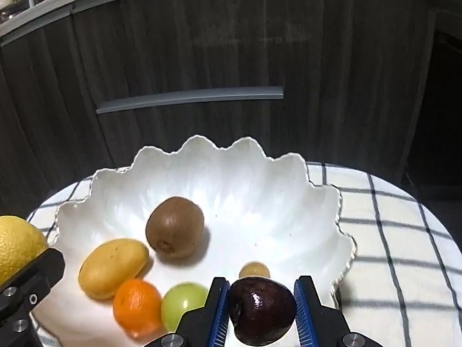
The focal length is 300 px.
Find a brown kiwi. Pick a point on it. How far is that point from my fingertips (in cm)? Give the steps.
Where the fingertips would meet: at (263, 290), depth ≈ 12.9 cm
Brown kiwi: at (174, 227), depth ≈ 26.0 cm
Forward = object depth − fingertip depth = 26.0 − 12.9 = 13.1 cm
Right of the fingertips ≈ -7.9 cm
Down from the fingertips ≈ -1.9 cm
Total distance = √(forward² + right² + down²) = √(13.1² + (-7.9)² + (-1.9)²) = 15.4 cm
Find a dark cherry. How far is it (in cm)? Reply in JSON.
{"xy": [263, 311], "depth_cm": 10.4}
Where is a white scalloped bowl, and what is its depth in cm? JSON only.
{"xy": [281, 184], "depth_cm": 30.8}
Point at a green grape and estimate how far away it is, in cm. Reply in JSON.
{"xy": [182, 300], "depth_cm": 20.4}
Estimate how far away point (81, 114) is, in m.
0.804
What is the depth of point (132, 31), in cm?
63.9
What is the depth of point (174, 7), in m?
0.603
